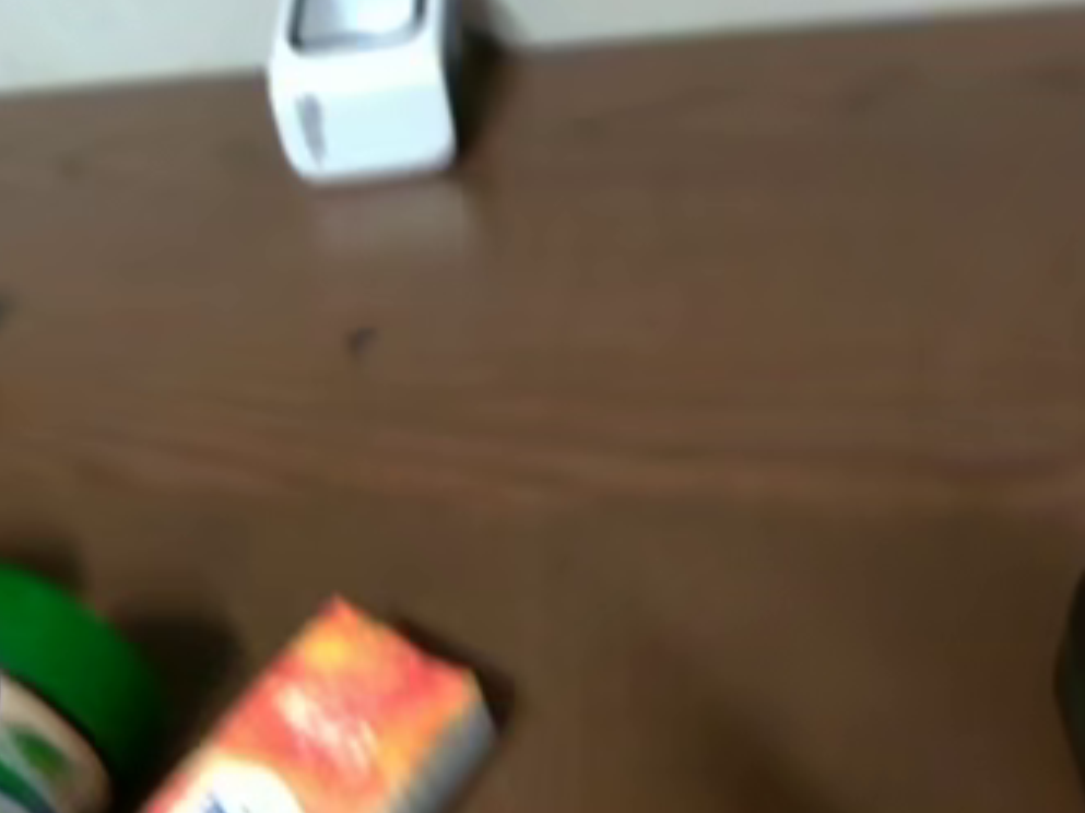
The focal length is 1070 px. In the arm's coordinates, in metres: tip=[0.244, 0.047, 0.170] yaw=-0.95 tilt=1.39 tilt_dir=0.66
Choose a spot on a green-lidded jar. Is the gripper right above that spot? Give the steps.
Green-lidded jar: at (80, 699)
Where the gripper would land: below the picture
Offset right in the picture ≈ -0.136 m
Offset up in the picture ≈ 0.097 m
Picture right, in the arm's axes = (cos(yaw), sin(yaw)) = (cos(-0.95), sin(-0.95)) = (0.582, -0.813)
Picture up, in the arm's axes = (-sin(yaw), cos(yaw)) = (0.813, 0.582)
Move = offset right × picture right + offset up × picture up = -0.136 × (0.582, -0.813) + 0.097 × (0.813, 0.582) = (0.000, 0.167) m
New position = tip + move = (0.244, 0.047) + (0.000, 0.167) = (0.244, 0.214) m
Length of the move = √(0.000² + 0.167²) = 0.167 m
Lined up (within 0.02 m)? 0.167 ≥ 0.02, so no
